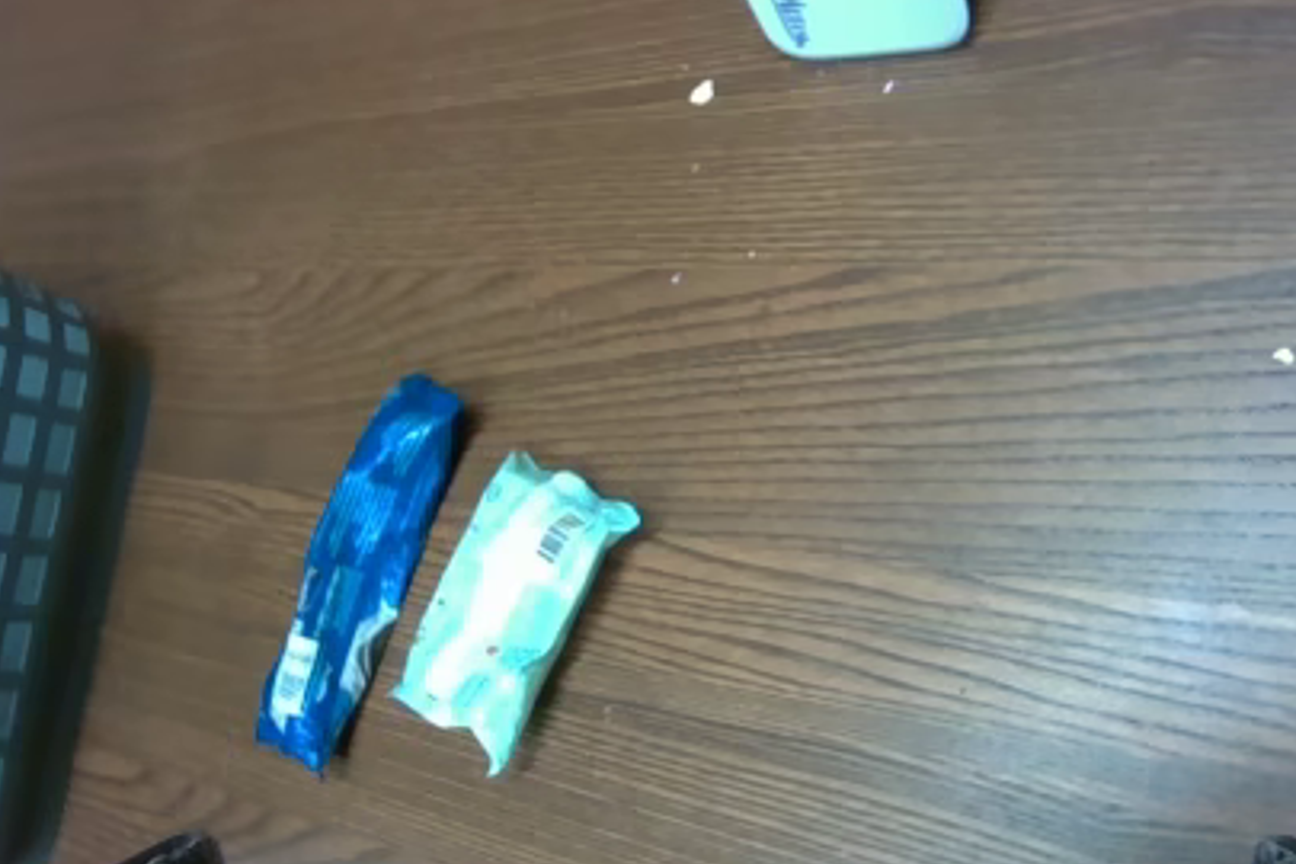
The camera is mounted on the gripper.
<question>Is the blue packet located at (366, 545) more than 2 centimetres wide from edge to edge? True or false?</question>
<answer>true</answer>
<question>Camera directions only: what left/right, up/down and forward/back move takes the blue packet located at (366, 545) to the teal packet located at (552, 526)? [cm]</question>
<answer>right by 9.7 centimetres / up by 1.0 centimetres / back by 5.2 centimetres</answer>
